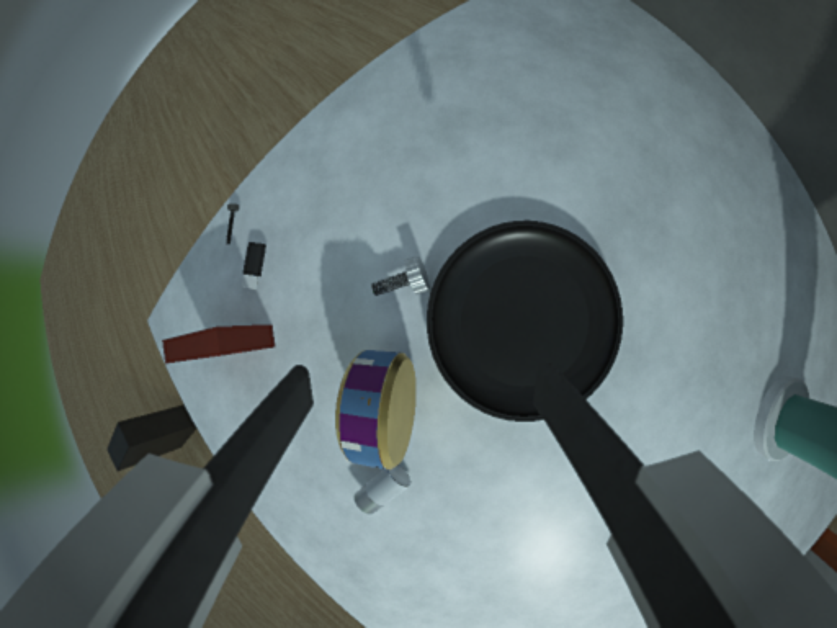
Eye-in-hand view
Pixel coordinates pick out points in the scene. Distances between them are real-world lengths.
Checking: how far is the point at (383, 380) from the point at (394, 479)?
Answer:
10.8 centimeters
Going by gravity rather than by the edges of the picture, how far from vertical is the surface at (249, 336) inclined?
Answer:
0 deg
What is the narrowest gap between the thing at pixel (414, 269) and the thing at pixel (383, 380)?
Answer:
4.4 centimeters
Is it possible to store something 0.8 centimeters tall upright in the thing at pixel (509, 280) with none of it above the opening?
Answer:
yes
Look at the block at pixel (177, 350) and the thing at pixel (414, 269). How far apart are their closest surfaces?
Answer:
11.7 centimeters
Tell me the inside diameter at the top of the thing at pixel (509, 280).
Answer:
14.4 centimeters
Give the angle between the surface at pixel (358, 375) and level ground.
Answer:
47 deg
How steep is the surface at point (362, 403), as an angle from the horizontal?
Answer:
21 deg
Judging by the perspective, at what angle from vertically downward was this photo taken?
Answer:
13 deg
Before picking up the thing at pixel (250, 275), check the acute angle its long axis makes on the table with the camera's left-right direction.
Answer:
80 deg
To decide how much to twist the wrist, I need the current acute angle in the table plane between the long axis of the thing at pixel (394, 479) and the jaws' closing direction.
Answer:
46 deg
